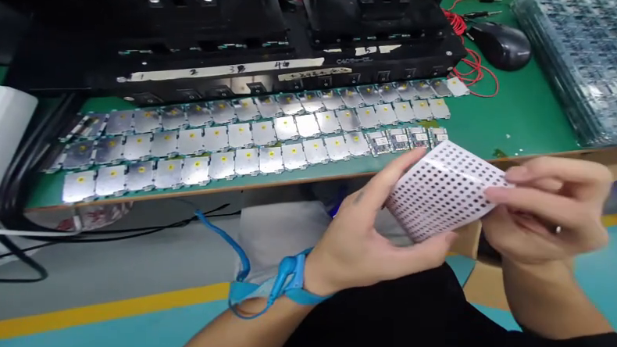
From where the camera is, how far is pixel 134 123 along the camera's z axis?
28.4 centimetres

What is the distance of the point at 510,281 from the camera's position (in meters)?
0.239

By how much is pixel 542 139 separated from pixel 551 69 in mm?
133

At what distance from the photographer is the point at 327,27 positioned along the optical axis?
8.36 inches

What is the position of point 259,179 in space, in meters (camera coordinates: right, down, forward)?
(-0.044, 0.006, 0.263)

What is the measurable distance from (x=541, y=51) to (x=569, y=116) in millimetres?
131

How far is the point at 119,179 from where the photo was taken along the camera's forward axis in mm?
274

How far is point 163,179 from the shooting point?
270 mm

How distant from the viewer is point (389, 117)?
25.4 centimetres

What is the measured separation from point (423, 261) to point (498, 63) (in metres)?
0.332

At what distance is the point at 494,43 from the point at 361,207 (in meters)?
0.337

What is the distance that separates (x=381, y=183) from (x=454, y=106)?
191 millimetres

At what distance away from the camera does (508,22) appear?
26.5cm

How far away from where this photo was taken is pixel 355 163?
253mm

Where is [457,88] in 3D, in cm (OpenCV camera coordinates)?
(18.2, -13.7, 25.2)

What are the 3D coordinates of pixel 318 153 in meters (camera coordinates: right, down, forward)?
(0.011, -0.028, 0.256)

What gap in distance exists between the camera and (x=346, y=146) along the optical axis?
0.255 meters
